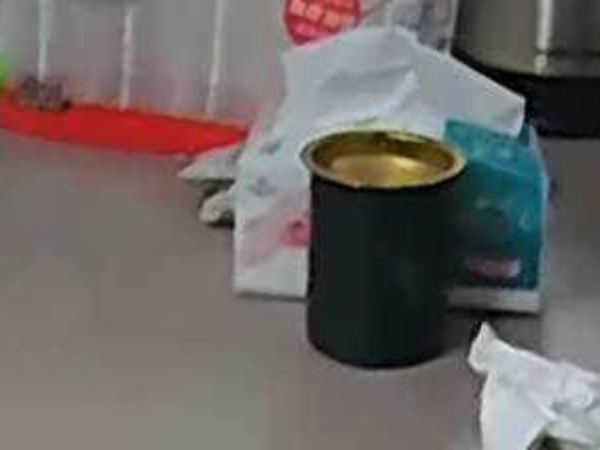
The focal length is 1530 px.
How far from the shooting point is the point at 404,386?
2.405 ft

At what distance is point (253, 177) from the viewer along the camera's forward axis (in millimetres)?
817

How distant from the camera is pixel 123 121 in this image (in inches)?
40.28

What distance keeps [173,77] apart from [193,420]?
15.08 inches

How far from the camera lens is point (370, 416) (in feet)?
2.30

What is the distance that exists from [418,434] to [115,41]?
0.43 meters

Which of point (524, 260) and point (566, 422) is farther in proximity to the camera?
point (524, 260)

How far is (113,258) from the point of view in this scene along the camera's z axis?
936 mm

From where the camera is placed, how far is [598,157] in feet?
3.63

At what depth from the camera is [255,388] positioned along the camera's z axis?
0.72 metres

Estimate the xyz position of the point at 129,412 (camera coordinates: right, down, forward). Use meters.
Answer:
(-0.078, 0.086, 0.702)

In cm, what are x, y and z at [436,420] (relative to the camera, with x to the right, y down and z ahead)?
(6.1, 8.8, 71.2)

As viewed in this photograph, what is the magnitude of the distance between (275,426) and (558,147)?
1.554 ft

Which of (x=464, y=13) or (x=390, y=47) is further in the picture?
(x=464, y=13)

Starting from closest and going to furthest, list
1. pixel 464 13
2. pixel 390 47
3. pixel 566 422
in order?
pixel 566 422
pixel 390 47
pixel 464 13

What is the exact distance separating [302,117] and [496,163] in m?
0.10

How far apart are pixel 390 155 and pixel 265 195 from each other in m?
0.07

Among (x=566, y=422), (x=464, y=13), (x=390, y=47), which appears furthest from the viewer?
(x=464, y=13)

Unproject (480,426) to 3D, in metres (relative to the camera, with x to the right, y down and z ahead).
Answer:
(0.080, 0.090, 0.710)

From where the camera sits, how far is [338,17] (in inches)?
37.97

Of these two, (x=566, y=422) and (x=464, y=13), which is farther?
(x=464, y=13)

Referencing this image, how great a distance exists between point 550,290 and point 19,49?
1.386 ft

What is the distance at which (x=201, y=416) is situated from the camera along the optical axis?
2.292ft
